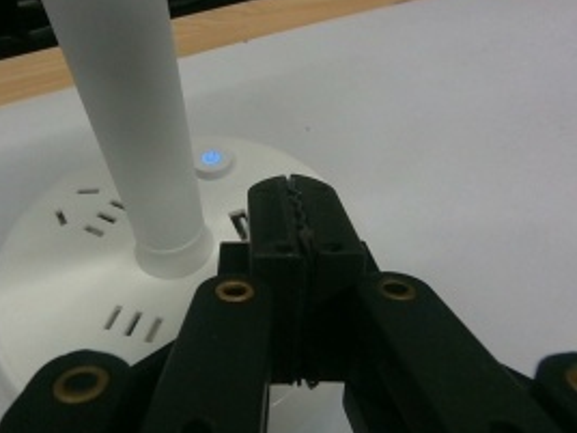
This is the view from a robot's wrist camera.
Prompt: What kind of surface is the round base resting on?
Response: A smooth, pale, flat surface

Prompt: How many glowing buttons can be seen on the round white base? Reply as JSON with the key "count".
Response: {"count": 1}

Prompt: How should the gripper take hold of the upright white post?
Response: Gently, around its sides

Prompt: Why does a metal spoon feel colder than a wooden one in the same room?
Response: Metal conducts heat away from your hand faster than wood does.

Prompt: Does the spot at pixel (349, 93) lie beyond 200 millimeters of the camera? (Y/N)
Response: Y

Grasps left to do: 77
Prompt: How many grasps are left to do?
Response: 77 grasps

